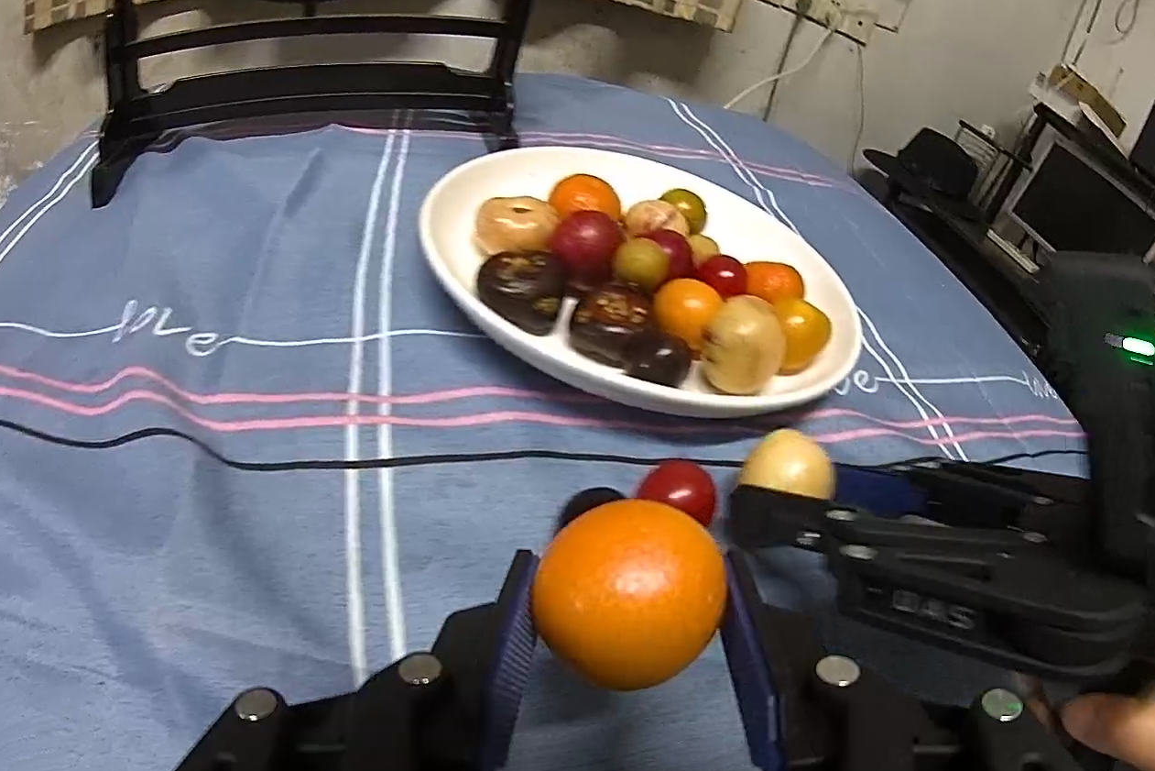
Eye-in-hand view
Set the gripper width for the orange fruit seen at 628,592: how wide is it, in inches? 1.4 in.
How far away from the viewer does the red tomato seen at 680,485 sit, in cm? 20.0 cm.
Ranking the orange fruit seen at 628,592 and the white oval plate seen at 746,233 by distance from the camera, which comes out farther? The white oval plate.
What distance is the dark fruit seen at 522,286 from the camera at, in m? 0.246 m.
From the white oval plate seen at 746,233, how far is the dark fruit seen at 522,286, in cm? 20.0 cm.
